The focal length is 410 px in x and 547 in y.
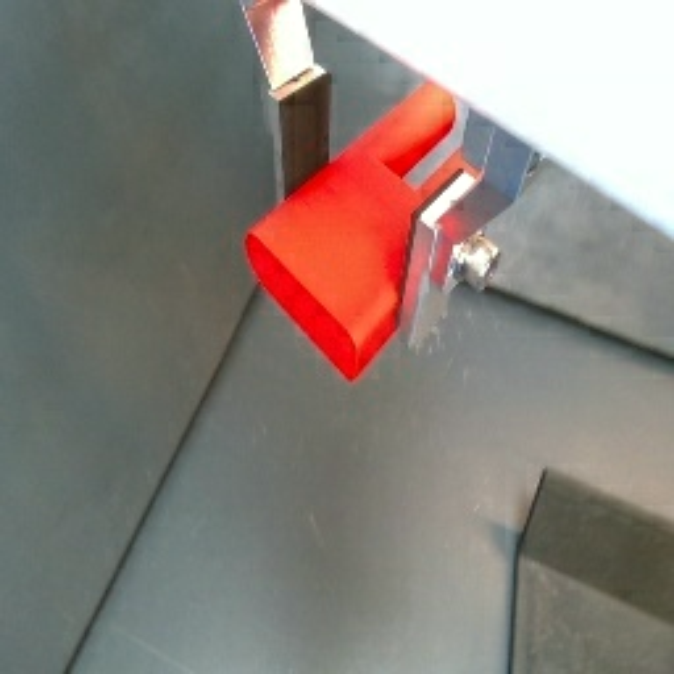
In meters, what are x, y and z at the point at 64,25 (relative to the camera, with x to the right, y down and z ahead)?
(-0.147, -0.131, 0.226)

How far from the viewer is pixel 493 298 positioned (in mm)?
327

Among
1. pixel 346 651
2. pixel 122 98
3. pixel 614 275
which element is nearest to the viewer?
pixel 346 651

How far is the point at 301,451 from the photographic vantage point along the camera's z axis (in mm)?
262

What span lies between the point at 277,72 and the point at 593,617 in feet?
0.83

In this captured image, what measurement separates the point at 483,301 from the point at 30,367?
0.30 meters

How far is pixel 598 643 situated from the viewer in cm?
21.5

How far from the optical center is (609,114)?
5.9 cm

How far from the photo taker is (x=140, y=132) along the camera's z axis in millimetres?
252

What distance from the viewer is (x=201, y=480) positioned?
9.82 inches

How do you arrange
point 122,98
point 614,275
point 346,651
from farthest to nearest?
point 614,275 → point 122,98 → point 346,651

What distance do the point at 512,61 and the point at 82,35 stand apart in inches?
10.11

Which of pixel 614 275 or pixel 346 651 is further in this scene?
pixel 614 275

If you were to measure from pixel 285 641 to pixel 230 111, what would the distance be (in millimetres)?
267

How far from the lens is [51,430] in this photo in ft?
0.66

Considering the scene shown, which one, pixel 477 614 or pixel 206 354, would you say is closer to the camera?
pixel 477 614

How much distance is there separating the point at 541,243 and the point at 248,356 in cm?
22.6

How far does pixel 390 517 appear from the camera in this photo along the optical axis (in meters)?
0.25

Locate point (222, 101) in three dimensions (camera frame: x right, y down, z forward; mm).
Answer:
(-79, -132, 302)

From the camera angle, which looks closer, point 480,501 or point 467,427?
point 480,501

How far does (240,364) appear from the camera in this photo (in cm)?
28.7

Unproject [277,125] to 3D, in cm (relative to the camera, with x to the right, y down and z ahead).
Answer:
(-1.8, -5.5, 14.0)
